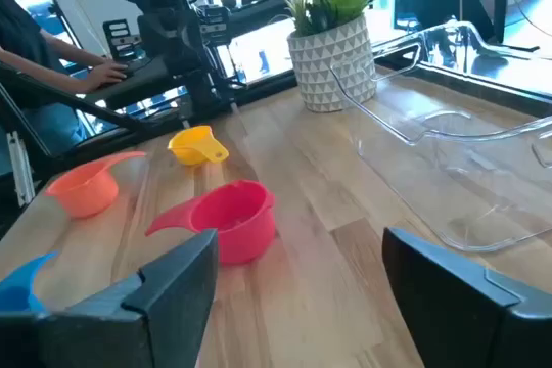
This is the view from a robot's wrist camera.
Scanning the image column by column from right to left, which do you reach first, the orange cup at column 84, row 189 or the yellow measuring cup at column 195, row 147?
The yellow measuring cup

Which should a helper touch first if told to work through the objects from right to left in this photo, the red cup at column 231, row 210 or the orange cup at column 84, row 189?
The red cup

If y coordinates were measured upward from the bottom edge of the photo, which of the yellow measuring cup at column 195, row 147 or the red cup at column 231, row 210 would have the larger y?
The yellow measuring cup

